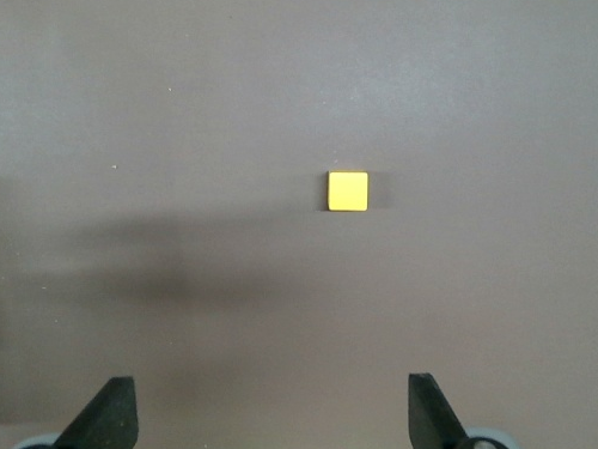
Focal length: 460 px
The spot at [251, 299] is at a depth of 69.7 cm.
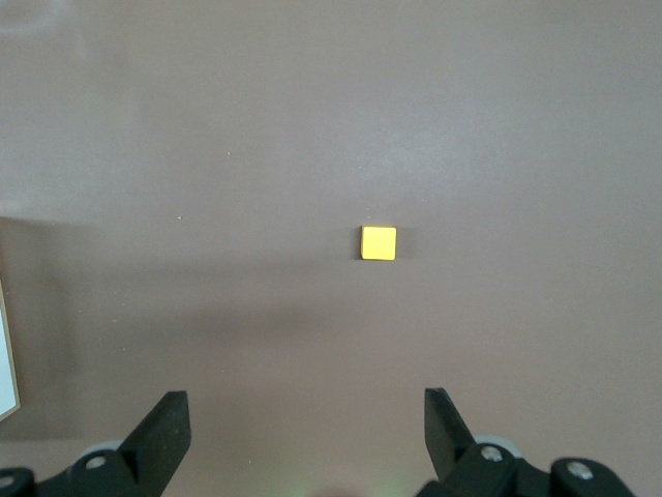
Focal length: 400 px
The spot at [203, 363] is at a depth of 70.8 cm.
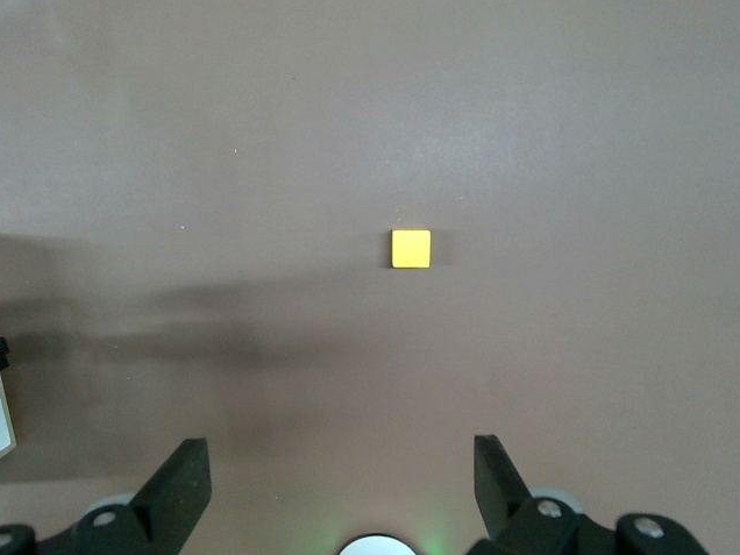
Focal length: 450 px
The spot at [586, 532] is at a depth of 10.1 cm.
